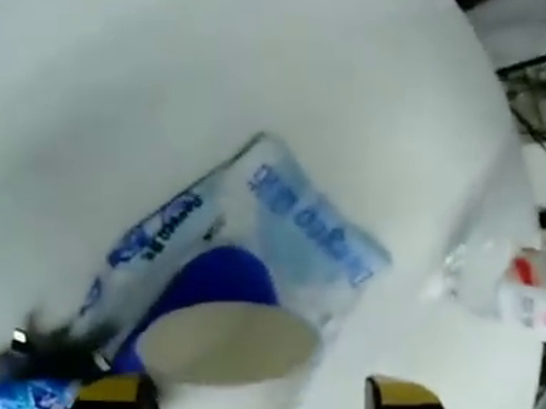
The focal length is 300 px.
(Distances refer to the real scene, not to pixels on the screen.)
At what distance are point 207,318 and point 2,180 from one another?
0.139m

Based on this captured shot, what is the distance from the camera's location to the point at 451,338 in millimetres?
228

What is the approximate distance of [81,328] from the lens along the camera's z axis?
0.415 feet

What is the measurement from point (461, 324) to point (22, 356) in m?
0.352

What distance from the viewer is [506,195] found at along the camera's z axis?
265mm

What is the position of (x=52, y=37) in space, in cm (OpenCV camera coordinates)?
(-12.9, -10.9, 12.7)

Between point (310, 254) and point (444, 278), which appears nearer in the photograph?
point (310, 254)

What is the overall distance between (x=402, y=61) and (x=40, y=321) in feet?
1.013

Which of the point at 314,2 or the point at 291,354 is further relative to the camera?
the point at 314,2

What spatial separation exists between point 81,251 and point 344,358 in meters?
0.179

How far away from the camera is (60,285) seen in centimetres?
12.8

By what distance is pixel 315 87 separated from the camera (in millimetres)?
182

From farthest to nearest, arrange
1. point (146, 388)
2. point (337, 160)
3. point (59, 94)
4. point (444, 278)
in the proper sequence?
point (444, 278), point (337, 160), point (59, 94), point (146, 388)

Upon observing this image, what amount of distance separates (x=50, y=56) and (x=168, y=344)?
0.173 metres

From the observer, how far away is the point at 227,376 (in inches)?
3.09

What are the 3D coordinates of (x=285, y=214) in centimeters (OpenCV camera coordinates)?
(0.7, 0.5, 16.3)

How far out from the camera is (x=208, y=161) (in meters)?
0.159

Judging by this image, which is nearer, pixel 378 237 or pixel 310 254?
pixel 310 254

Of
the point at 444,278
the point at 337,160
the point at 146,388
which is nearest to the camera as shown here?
the point at 146,388

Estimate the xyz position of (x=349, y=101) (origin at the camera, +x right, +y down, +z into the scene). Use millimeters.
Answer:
(51, -70, 191)

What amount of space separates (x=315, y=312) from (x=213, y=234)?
74 millimetres

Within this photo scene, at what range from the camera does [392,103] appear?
20.5cm

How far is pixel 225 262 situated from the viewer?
0.491ft
